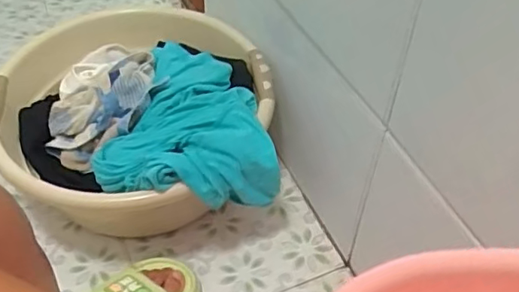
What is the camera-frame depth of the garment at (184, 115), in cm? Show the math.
Opposite edges: (90, 163), (279, 163)
Real size across the view ≈ 27.3 cm
Size in the image = 279 - 90 = 189 px
Focal length ≈ 560 px
Distance from the camera = focal length * real size / size in the image = 560 * 27.3 / 189 = 80.9 cm
